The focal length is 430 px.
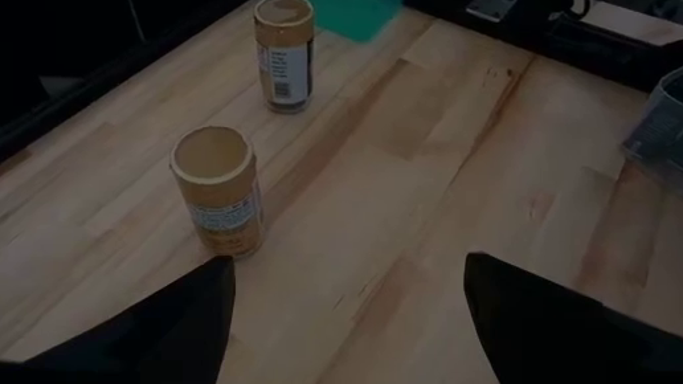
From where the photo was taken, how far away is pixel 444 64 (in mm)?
560

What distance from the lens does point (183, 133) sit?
18.15 inches

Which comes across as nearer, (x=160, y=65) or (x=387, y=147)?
(x=387, y=147)

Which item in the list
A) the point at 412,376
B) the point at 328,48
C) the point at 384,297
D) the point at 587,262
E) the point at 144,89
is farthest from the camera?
the point at 328,48

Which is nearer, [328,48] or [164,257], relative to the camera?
[164,257]

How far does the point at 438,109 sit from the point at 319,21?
218 mm

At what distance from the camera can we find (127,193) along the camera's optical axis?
407 mm

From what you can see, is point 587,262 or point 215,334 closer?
point 215,334

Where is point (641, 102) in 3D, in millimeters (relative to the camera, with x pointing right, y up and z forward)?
(356, 106, 533)

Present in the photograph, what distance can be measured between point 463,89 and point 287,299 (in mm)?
338

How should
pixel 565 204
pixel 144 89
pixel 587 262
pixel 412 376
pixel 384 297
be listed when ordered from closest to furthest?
pixel 412 376 → pixel 384 297 → pixel 587 262 → pixel 565 204 → pixel 144 89

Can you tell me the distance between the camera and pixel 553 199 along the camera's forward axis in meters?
0.435

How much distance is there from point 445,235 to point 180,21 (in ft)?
1.475

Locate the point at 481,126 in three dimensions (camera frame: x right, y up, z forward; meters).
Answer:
(0.156, 0.073, 0.493)

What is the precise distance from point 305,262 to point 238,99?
0.227 metres

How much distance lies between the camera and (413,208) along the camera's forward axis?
16.45 inches

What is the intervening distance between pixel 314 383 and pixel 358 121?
0.929 ft

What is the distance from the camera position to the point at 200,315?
79mm

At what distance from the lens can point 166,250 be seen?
0.372 metres

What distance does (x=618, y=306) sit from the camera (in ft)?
1.209

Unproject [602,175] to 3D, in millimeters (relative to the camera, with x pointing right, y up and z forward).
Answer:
(268, 17, 457)

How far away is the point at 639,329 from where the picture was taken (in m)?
0.069

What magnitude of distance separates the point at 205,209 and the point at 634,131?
0.438 metres
